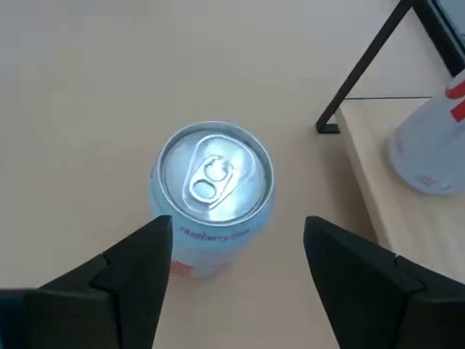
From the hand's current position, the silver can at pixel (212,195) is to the left.
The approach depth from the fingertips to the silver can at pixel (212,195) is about 1.2 inches.
